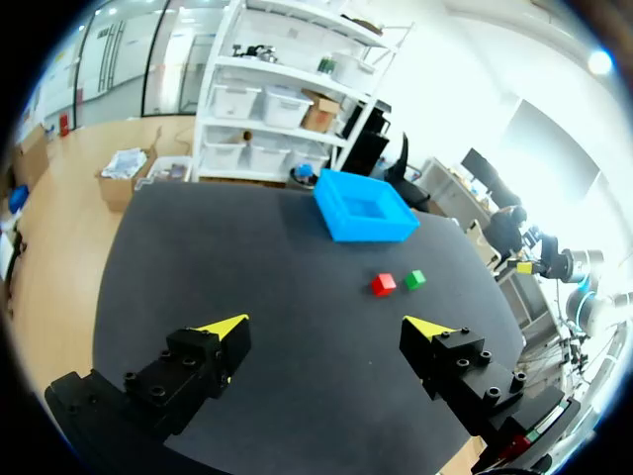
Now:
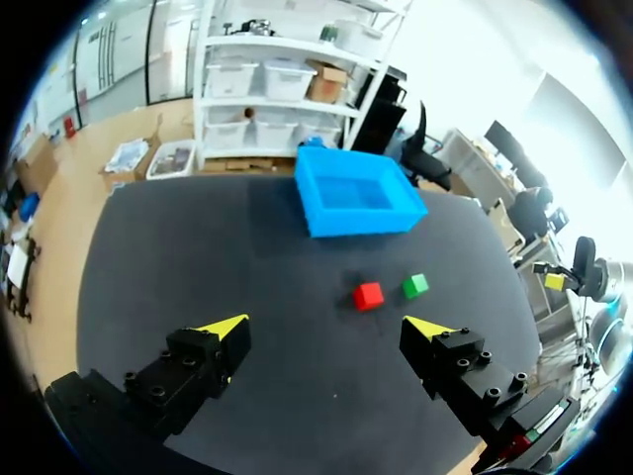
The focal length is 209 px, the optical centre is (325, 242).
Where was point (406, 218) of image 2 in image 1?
[403, 228]
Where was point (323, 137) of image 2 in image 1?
[313, 164]
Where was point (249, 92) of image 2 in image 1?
[250, 115]
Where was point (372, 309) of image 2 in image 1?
[387, 294]
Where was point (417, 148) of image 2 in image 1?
[399, 176]
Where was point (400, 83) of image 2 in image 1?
[384, 115]
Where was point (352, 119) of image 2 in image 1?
[340, 148]
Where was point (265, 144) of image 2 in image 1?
[258, 168]
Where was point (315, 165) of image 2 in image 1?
[329, 184]
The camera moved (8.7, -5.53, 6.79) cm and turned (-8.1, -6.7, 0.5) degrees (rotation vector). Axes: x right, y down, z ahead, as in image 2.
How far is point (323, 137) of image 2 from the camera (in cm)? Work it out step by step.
Match in image 1: (313, 164)
Lens distortion: too large to triangulate
Depth ≈ 141.2 cm
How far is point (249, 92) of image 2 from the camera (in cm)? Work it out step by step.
Match in image 1: (250, 115)
Lens distortion: too large to triangulate
Depth ≈ 99.1 cm
